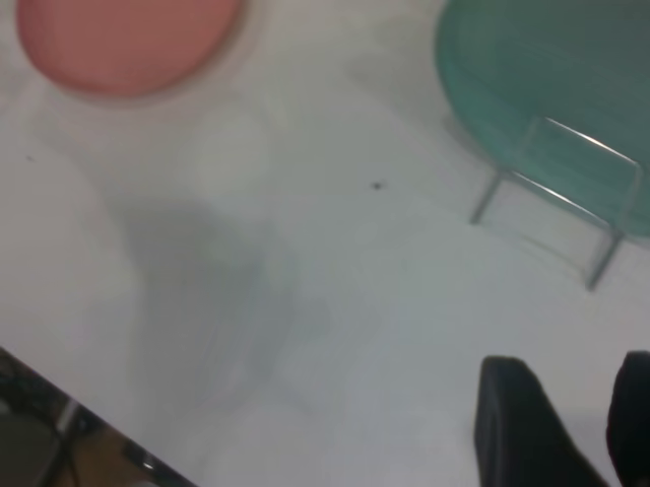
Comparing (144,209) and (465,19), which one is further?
(144,209)

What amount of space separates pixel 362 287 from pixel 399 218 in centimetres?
5.7

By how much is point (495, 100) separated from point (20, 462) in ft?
4.228

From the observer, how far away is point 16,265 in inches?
19.54

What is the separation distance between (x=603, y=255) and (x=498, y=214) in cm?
7.1

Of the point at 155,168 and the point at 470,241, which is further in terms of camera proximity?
the point at 155,168

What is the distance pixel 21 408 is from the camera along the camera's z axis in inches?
52.98

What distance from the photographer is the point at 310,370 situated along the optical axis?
42.5cm

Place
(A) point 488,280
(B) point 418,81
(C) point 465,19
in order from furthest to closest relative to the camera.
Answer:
1. (B) point 418,81
2. (A) point 488,280
3. (C) point 465,19

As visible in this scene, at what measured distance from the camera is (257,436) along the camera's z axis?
1.379 feet

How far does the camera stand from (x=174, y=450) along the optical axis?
42.9 cm

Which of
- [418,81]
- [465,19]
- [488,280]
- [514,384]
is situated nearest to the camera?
[514,384]

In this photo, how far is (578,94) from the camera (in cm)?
35.5

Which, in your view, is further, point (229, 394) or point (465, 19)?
point (229, 394)

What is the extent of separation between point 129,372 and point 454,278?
24.2 cm

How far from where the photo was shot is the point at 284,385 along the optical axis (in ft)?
1.398

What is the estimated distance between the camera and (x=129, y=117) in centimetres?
51.4

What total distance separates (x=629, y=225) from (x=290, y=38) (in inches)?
11.43

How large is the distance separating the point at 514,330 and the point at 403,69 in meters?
0.213

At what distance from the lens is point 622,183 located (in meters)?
0.378

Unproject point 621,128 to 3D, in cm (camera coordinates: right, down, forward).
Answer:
(16.9, -6.8, 35.0)

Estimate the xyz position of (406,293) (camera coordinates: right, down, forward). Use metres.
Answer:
(0.060, 0.031, 0.427)

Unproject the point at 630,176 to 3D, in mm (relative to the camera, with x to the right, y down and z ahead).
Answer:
(184, -43, 370)
